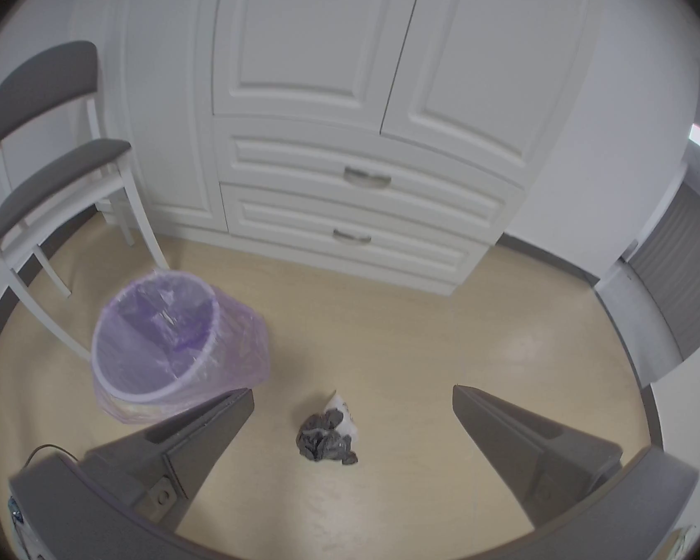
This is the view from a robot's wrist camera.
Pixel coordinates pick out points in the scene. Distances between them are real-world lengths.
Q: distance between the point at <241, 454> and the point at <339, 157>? Approximately 67.0 cm
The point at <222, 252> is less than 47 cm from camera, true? No
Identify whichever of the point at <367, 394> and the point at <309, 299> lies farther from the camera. The point at <309, 299>
